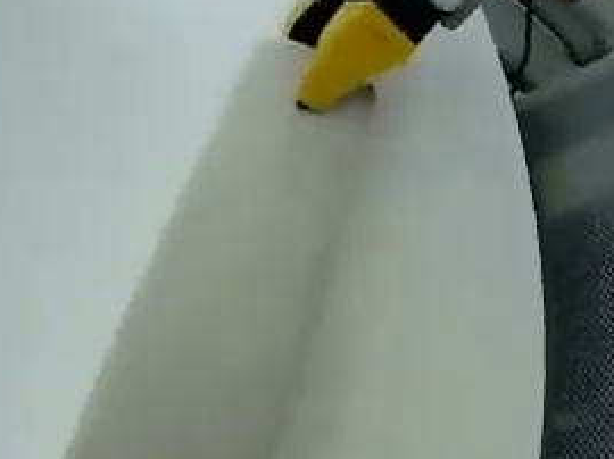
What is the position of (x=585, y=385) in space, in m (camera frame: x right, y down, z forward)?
(0.158, 0.073, 0.225)

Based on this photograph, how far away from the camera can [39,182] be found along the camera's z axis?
0.530 feet

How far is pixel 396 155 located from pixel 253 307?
0.399 ft

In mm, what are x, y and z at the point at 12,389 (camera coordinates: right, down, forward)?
(-92, 48, 125)

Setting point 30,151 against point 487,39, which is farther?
point 487,39

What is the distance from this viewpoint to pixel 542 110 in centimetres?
32.3

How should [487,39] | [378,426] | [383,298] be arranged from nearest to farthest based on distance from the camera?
[378,426]
[383,298]
[487,39]

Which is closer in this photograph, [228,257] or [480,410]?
[228,257]

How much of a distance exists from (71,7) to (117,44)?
4.2cm

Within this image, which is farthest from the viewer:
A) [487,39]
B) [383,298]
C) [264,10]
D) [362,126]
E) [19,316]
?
[487,39]

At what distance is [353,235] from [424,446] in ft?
0.286

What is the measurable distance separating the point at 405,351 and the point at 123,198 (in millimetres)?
121

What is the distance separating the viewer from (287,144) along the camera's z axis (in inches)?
7.89

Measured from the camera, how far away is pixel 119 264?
15.7cm

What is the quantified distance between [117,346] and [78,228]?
1.88 inches

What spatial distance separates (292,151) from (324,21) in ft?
0.222

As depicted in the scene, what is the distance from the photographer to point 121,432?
0.364ft

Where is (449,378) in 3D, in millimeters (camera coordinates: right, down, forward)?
(59, 56, 182)

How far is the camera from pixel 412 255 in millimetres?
203

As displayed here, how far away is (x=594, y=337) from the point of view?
9.23 inches

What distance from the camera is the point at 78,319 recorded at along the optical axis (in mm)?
143

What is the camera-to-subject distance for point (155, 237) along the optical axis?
0.547ft

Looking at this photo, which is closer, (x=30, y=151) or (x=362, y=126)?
(x=30, y=151)
